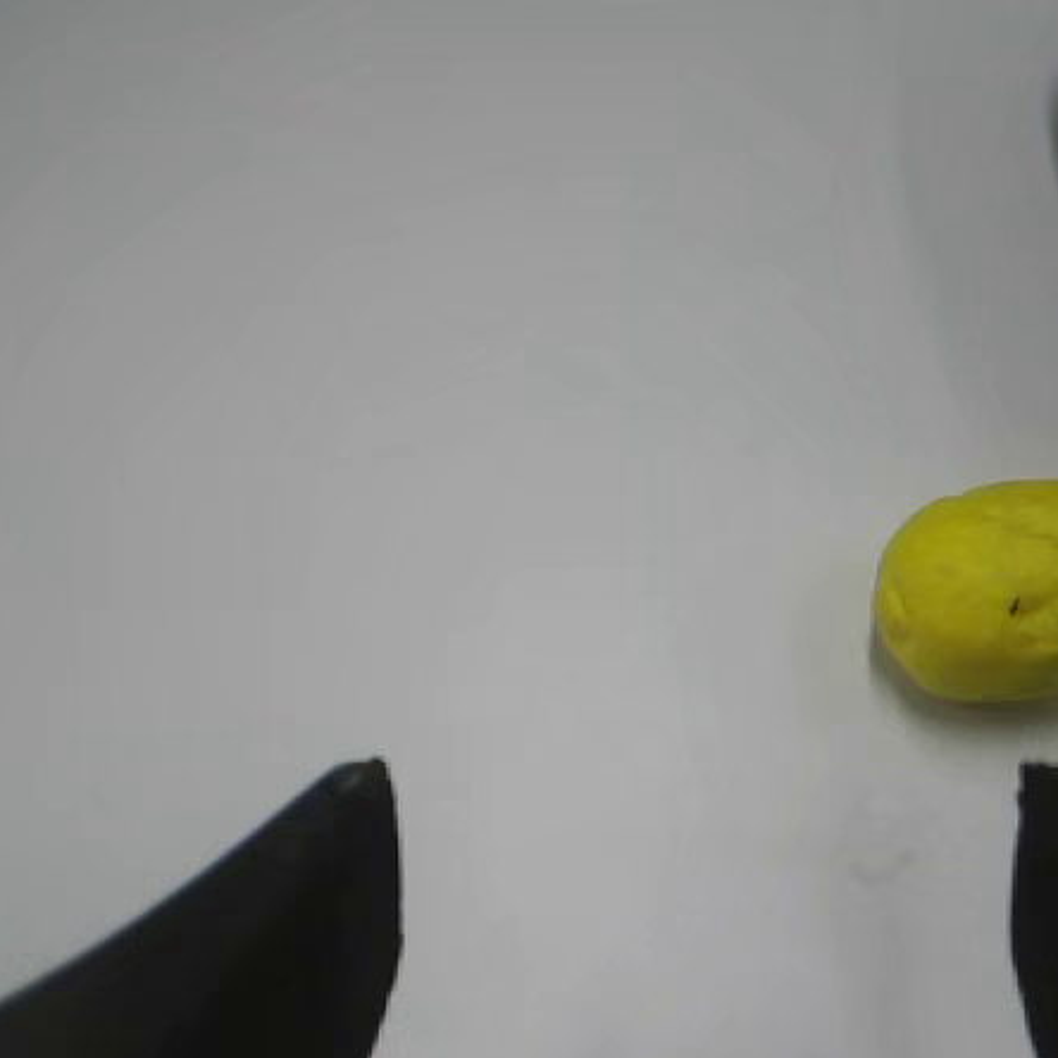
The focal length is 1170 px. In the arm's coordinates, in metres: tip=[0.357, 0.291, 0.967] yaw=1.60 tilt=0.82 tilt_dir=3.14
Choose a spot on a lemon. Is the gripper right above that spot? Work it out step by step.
Lemon: pixel (1023, 587)
Spot straight below the gripper: (662, 1019)
Error right in the image ≈ 0.093 m
Error up in the image ≈ 0.103 m
Image right, in the arm's axes = (cos(yaw), sin(yaw)) = (cos(1.60), sin(1.60)) = (-0.029, 1.000)
Image up, in the arm's axes = (-sin(yaw), cos(yaw)) = (-1.000, -0.029)
Move = error right × image right + error up × image up = 0.093 × (-0.029, 1.000) + 0.103 × (-1.000, -0.029) = (-0.106, 0.090) m
Target = tip + move = (0.357, 0.291) + (-0.106, 0.090) = (0.251, 0.381) m
Length of the move = √((-0.106)² + 0.090²) = 0.139 m
Lined up (within 0.02 m)? 0.139 ≥ 0.02, so no
